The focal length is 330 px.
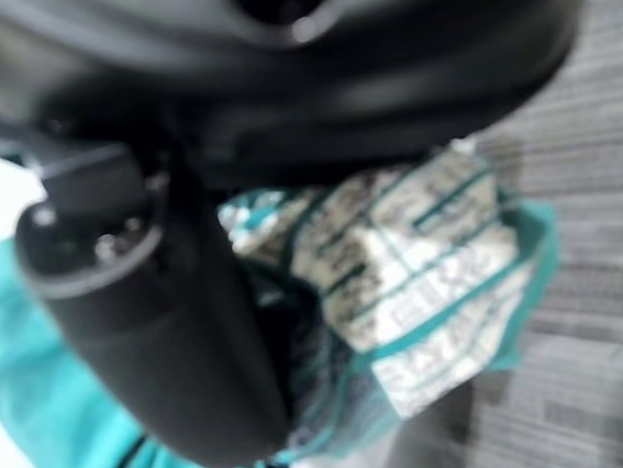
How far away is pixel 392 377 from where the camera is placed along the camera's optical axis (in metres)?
0.103

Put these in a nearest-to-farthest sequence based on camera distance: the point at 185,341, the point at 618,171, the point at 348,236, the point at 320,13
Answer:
1. the point at 320,13
2. the point at 185,341
3. the point at 348,236
4. the point at 618,171

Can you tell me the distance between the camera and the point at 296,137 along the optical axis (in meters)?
0.070

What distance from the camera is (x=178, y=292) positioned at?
70 millimetres

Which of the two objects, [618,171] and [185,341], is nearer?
[185,341]

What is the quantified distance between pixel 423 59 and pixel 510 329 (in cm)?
10.9

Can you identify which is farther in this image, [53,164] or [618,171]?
[618,171]

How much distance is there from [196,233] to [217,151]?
1.9cm

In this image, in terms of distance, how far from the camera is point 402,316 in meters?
0.102

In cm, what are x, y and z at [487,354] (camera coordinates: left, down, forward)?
(-6.0, 4.1, 11.5)

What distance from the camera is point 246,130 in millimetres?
66

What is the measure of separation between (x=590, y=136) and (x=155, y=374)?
2.403 feet

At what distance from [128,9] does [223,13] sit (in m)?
0.013

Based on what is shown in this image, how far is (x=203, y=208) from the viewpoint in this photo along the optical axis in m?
0.075

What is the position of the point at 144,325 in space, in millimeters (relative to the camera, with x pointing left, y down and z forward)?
(35, 19, 67)

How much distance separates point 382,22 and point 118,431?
0.145m

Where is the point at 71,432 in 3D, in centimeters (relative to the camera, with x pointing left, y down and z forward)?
(8.4, 7.0, 11.0)

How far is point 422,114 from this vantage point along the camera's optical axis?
2.78 inches

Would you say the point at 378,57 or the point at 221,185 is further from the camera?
the point at 221,185

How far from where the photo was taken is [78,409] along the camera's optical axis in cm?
11.2

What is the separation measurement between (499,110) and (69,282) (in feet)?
0.310

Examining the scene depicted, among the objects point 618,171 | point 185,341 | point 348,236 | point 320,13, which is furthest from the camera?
point 618,171

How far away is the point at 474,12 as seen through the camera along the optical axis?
5.2cm
